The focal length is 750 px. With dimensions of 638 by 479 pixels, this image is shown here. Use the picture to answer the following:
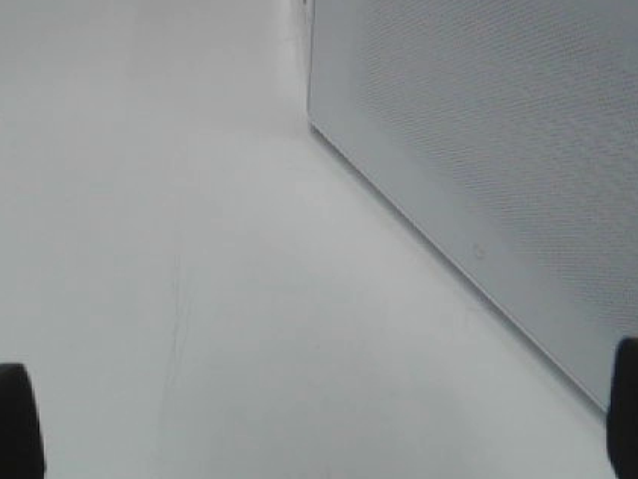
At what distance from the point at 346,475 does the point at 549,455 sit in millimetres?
103

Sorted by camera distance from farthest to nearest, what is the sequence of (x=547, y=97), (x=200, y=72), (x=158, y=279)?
1. (x=200, y=72)
2. (x=158, y=279)
3. (x=547, y=97)

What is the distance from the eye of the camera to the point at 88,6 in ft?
2.092

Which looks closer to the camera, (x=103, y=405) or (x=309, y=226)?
(x=103, y=405)

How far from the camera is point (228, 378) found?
405mm

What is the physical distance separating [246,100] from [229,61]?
5.1 cm

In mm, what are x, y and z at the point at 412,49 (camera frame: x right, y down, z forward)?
(51, -102, 399)

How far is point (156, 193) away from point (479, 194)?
8.45 inches

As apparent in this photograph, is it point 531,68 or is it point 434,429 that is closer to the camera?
point 531,68

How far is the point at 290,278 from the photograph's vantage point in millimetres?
451

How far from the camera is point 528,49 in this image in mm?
328

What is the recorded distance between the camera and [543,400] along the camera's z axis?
400mm

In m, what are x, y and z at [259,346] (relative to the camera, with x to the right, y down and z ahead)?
(-0.033, 0.059, 0.418)

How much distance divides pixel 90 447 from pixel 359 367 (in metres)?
0.144

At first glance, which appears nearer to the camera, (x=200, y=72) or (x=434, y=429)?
(x=434, y=429)

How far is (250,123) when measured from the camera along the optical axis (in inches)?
21.44

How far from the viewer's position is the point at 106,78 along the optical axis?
1.887ft

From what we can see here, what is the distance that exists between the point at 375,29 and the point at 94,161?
8.52 inches

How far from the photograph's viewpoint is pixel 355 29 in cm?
43.8

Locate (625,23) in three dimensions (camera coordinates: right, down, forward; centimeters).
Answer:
(11.6, -8.2, 28.1)

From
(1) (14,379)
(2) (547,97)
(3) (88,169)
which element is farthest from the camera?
(3) (88,169)

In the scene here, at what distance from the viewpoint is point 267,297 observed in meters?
0.440

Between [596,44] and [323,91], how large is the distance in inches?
9.20
